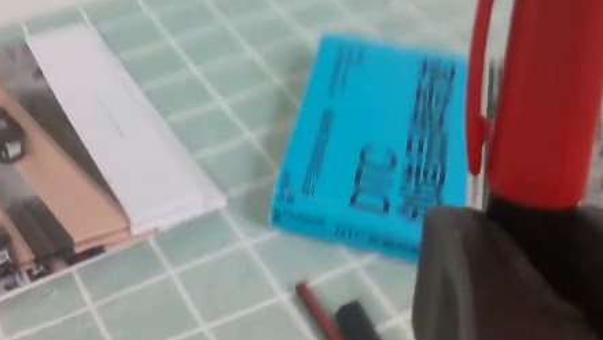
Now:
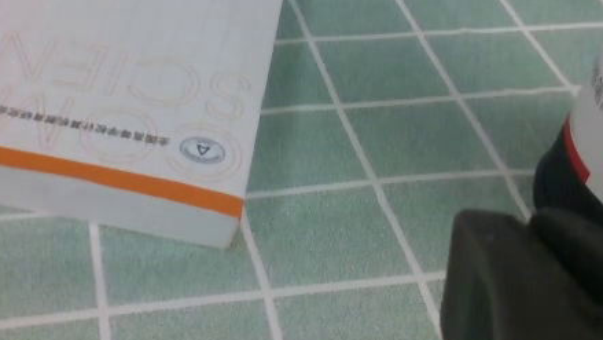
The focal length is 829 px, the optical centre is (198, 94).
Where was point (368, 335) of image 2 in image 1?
out of view
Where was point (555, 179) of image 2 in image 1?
out of view
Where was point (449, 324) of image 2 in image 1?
on the gripper
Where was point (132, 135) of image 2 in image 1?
out of view
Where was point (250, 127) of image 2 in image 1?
out of view
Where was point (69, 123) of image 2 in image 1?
out of view
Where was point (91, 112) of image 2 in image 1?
out of view
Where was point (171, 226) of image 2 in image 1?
out of view
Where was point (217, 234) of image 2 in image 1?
out of view
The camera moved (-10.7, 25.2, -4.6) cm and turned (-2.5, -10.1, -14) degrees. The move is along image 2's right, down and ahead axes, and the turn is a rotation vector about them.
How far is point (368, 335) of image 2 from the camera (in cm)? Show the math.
In image 1: out of view, so can't triangulate
Depth by eye ≈ 24.2 cm
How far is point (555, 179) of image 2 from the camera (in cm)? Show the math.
In image 1: out of view, so can't triangulate
Depth by eye ≈ 27.0 cm
